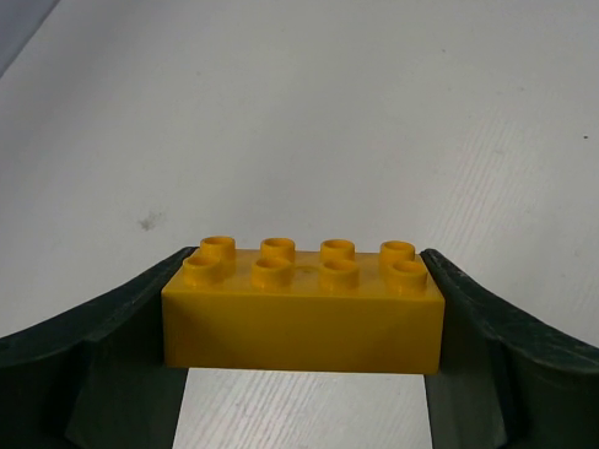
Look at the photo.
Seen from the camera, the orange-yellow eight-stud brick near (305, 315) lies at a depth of 10.8 cm.
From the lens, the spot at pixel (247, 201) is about 37.5 cm away.
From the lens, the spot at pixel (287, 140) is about 38.2 cm away.
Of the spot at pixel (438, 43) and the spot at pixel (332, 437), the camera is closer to the spot at pixel (332, 437).
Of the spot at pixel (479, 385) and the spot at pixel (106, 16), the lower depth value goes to the spot at pixel (479, 385).
